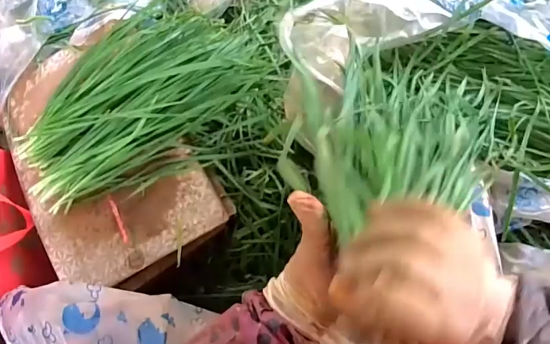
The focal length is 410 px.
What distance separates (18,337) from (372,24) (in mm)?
691

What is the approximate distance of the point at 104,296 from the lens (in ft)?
1.70

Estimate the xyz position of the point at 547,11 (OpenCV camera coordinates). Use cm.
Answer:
(42.9, -25.8, 51.9)

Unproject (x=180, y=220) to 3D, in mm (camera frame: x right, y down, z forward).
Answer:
(-149, 76, 635)

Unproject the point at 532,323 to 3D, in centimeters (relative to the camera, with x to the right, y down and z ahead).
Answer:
(18.6, 11.3, 24.6)

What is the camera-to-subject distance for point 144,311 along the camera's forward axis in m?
0.51

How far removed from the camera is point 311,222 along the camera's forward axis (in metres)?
0.31

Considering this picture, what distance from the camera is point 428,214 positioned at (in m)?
0.24

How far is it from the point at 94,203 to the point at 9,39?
37.4 centimetres

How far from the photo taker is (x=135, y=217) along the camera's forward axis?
2.097 ft

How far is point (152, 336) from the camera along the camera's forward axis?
0.49 meters

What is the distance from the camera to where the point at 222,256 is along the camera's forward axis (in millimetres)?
748

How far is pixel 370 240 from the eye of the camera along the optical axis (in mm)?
240

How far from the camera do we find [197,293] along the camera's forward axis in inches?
33.38
